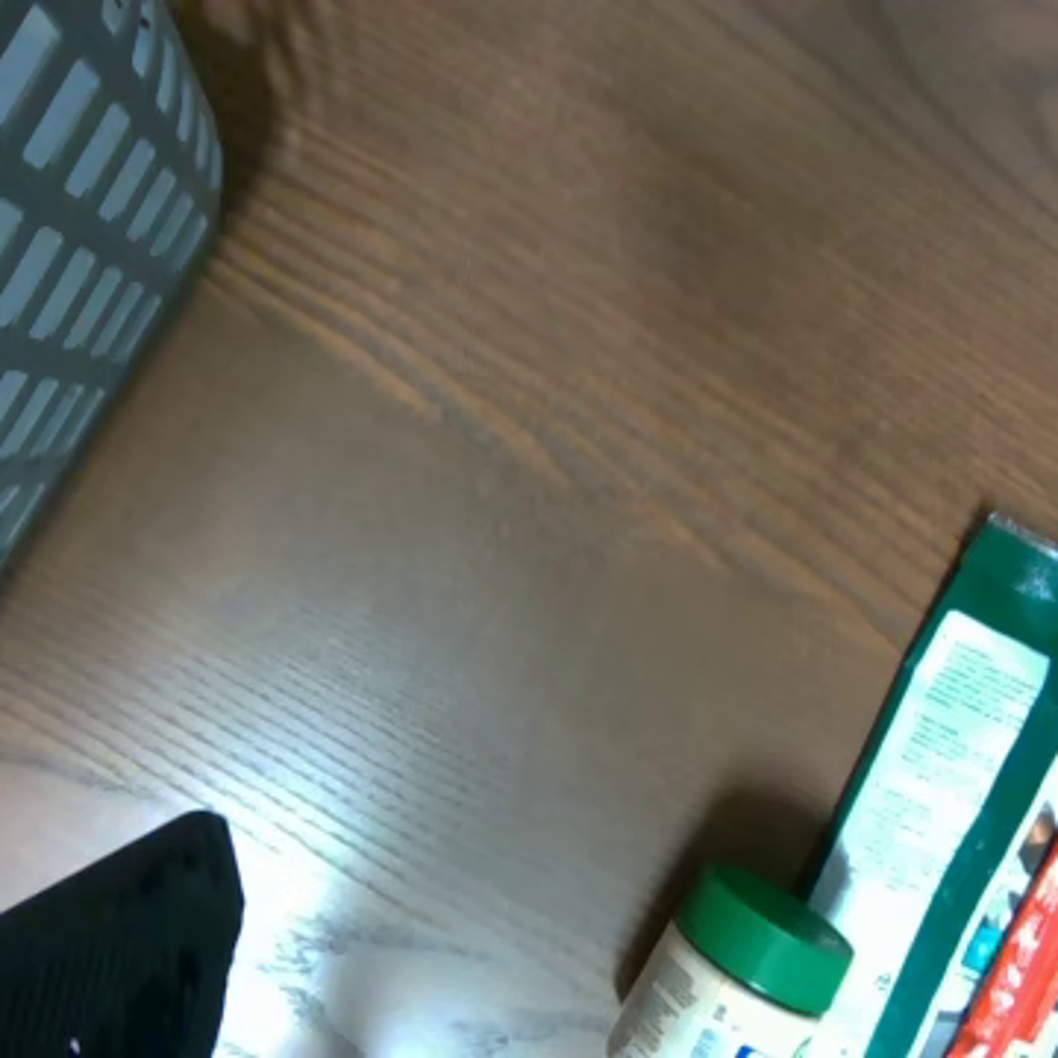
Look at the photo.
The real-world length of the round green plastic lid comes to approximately 6 cm.
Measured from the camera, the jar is 34 cm away.
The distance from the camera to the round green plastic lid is 34 cm.
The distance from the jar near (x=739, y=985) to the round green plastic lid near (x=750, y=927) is 2 cm.
